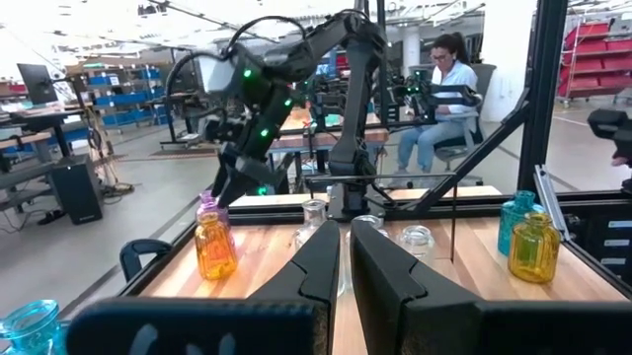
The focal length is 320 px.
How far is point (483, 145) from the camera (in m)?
0.652
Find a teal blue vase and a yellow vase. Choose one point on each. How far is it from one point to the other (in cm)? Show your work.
Teal blue vase: pixel (518, 206), depth: about 52.9 cm
Yellow vase: pixel (536, 238), depth: about 46.5 cm
Offset in the image plane: about 4.3 cm
Depth offset = 52.9 - 46.5 = 6.4 cm
Straight-line distance = sqrt(offset in the image plane^2 + depth offset^2) = sqrt(4.3^2 + 6.4^2) = 7.7 cm
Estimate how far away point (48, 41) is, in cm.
488.7
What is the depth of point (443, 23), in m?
5.028
